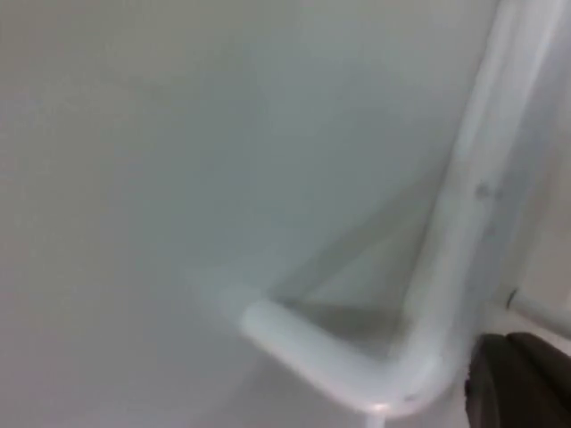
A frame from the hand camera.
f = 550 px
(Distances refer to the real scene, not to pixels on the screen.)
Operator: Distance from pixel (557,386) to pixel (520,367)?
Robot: 0.7 cm
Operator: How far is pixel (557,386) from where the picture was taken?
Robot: 9.4 cm
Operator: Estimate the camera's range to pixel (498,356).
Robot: 10.5 cm
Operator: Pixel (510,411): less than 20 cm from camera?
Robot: yes
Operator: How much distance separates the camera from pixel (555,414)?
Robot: 8.5 cm
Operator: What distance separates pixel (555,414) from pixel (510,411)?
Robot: 0.6 cm
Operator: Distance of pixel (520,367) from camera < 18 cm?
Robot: yes
